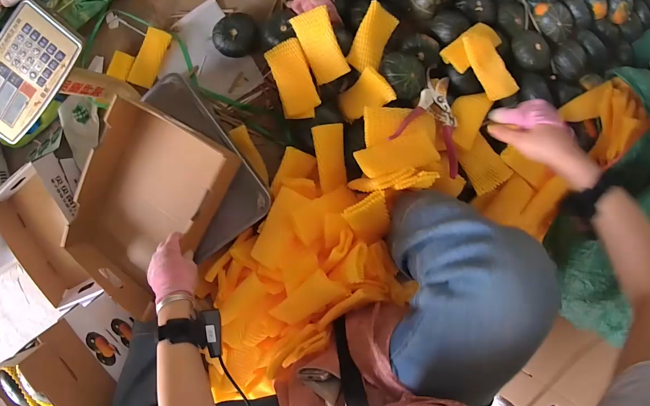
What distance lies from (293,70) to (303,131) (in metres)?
0.120

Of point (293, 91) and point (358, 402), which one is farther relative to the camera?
point (293, 91)

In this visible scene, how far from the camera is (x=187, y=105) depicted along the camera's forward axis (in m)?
0.563

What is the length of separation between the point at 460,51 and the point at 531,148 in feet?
1.006

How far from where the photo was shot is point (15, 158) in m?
0.674

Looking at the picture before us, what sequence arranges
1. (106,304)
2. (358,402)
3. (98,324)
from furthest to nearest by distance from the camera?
(106,304) → (98,324) → (358,402)

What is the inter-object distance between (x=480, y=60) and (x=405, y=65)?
154mm

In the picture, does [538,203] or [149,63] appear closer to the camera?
[538,203]

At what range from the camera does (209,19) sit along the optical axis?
0.613 metres

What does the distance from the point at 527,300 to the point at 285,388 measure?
16.75 inches

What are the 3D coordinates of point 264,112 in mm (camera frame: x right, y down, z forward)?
(-120, -186, 663)

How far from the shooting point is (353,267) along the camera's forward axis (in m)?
0.534

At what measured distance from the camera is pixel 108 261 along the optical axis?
1.886ft

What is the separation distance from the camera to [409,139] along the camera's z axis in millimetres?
555

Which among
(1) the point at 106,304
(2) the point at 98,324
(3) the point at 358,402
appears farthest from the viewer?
(1) the point at 106,304

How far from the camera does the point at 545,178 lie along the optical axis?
542 millimetres

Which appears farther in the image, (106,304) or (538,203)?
(106,304)

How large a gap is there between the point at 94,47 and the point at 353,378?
911 millimetres

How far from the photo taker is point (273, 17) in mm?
603

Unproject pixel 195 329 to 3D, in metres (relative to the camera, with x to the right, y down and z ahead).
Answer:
(-0.172, 0.173, 0.411)

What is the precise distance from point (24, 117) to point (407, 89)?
2.147 feet

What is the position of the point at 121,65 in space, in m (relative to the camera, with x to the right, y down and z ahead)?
(-0.458, -0.327, 0.627)

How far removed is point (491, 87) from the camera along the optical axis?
1.835 feet
